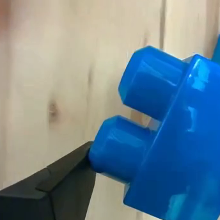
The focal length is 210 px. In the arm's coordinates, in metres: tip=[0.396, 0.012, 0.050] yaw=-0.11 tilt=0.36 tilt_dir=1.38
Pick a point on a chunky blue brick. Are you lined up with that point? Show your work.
Chunky blue brick: pixel (200, 137)
Going straight down, the gripper lands at: (157, 150)
Error right in the image ≈ 0.011 m
Error up in the image ≈ 0.009 m
Image right, in the arm's axes = (cos(yaw), sin(yaw)) = (cos(-0.11), sin(-0.11)) = (0.994, -0.110)
Image up, in the arm's axes = (-sin(yaw), cos(yaw)) = (0.110, 0.994)
Move = error right · image right + error up · image up = 0.011 · (0.994, -0.110) + 0.009 · (0.110, 0.994) = (0.012, 0.008) m
Target = tip + move = (0.396, 0.012) + (0.012, 0.008) = (0.408, 0.020) m
Distance to move = √(0.012² + 0.008²) = 0.014 m
Lined up (within 0.02 m)? 0.014 < 0.02, so yes
